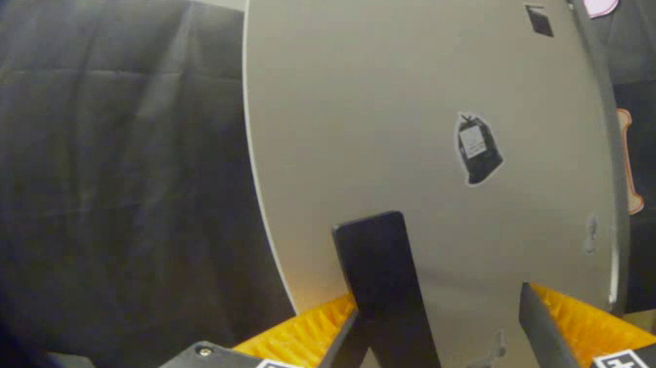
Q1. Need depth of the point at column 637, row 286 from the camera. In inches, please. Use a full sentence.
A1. In camera coordinates, the point at column 637, row 286 has a depth of 20.6 inches.

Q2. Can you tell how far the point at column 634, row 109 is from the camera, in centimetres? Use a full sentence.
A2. The point at column 634, row 109 sits 48.3 centimetres from the camera.

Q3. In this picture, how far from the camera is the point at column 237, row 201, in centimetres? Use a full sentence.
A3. From the viewpoint of this photo, the point at column 237, row 201 is 105.6 centimetres away.

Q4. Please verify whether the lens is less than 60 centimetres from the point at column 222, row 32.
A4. No.

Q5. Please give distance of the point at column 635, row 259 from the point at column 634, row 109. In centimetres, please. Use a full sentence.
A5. distance from the point at column 635, row 259 to the point at column 634, row 109 is roughly 47.1 centimetres

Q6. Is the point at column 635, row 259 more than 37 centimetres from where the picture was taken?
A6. Yes.

